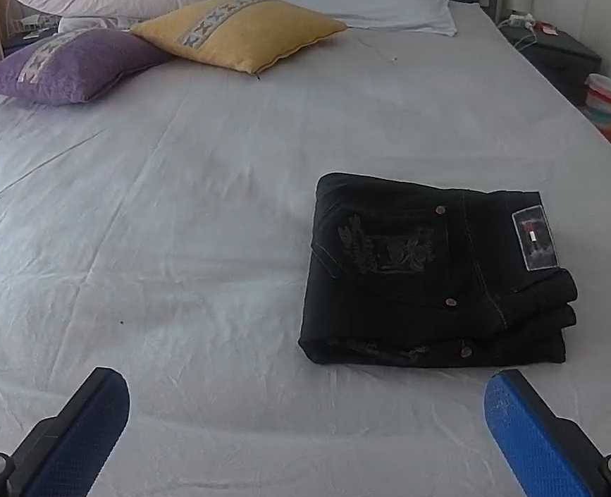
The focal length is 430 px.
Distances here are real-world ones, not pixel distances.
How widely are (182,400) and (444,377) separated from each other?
232 millimetres

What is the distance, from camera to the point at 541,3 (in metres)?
1.761

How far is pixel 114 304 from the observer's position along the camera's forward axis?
428 mm

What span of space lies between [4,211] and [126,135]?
0.258m

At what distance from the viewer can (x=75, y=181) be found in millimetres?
609

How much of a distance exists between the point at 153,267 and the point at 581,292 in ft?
1.644

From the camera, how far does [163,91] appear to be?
859 mm

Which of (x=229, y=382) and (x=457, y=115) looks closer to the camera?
(x=229, y=382)

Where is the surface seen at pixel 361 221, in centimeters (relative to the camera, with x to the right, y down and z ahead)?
(6.3, -3.1, 49.0)

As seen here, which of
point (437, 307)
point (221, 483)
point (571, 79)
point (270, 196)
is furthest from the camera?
point (571, 79)

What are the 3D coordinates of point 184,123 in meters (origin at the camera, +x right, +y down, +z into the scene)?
(-0.216, -0.222, 0.735)

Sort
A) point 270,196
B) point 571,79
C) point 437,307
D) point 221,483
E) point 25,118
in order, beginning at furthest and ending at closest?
point 571,79
point 25,118
point 270,196
point 437,307
point 221,483

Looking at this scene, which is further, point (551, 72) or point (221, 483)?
point (551, 72)

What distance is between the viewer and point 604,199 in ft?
1.968

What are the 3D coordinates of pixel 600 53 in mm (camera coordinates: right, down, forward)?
(1562, -1038, 1750)

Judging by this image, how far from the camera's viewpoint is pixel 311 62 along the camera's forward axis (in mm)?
993

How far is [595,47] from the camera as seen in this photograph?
1785mm

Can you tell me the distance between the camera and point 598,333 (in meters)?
0.398

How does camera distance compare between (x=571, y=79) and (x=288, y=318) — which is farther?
(x=571, y=79)

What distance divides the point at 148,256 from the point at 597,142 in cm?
89.6

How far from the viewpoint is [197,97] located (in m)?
0.824

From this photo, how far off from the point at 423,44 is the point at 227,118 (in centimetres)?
77.8

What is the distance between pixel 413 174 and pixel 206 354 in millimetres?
405
